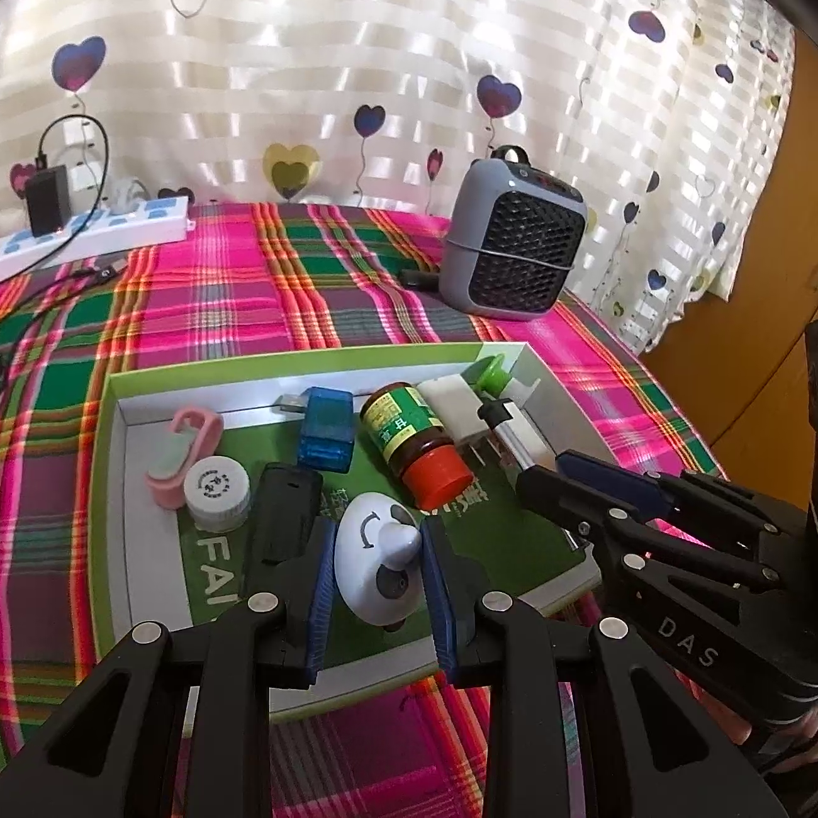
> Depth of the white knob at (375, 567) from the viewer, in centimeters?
Maybe 10.7 centimeters.
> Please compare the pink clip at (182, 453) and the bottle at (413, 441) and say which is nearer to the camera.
The pink clip is closer to the camera.
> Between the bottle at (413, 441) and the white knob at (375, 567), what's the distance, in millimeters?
It's about 68 millimeters.
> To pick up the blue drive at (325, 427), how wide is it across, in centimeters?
2.3 centimeters wide.
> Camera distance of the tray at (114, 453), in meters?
The camera is 0.142 meters from the tray at (114, 453).
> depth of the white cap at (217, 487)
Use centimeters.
13.9 centimeters or so.
